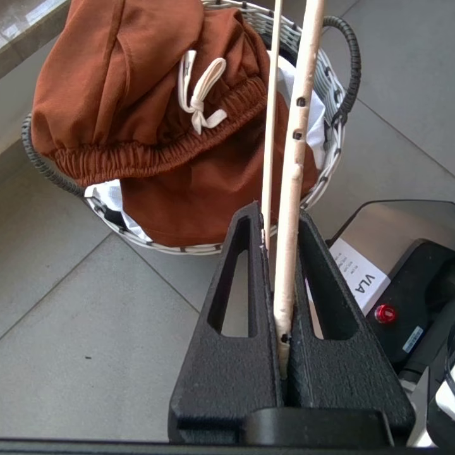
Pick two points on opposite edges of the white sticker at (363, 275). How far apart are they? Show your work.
True size ≈ 9.9 cm
Endpoints: (343, 240), (377, 299)
Apparent size = sqrt((377 - 343)^2 + (299 - 240)^2) = 68 px
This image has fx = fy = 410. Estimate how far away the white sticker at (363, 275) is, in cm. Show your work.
Distance from the camera = focal length * true size / apparent size = 410 * 9.9 / 68 = 59.7 cm
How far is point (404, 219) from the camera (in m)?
0.633
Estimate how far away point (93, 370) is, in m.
0.796
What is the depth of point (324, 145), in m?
0.559
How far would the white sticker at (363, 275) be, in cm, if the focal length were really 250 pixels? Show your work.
Distance from the camera = focal length * true size / apparent size = 250 * 9.9 / 68 = 36.4 cm
